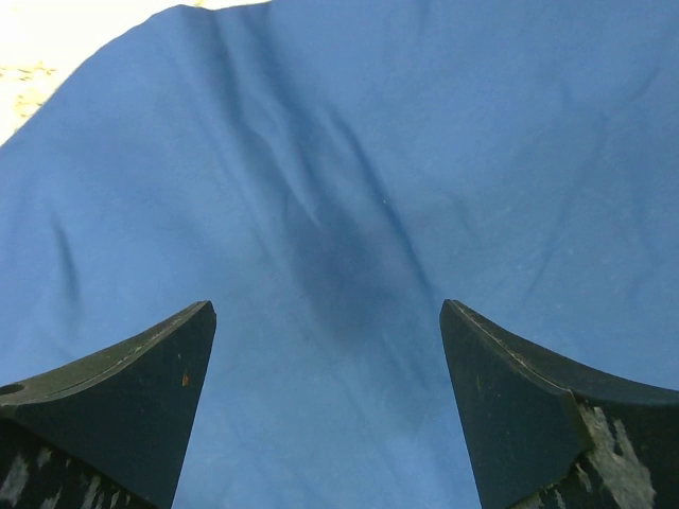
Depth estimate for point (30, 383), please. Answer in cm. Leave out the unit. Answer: 8.1
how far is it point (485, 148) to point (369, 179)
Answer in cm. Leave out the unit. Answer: 7.0
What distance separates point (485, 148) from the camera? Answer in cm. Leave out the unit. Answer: 24.3
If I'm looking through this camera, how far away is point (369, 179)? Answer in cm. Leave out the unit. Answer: 25.2
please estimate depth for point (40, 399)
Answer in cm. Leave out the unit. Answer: 6.9
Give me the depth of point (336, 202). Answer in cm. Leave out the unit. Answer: 25.6
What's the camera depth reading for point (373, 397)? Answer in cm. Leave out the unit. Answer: 27.2
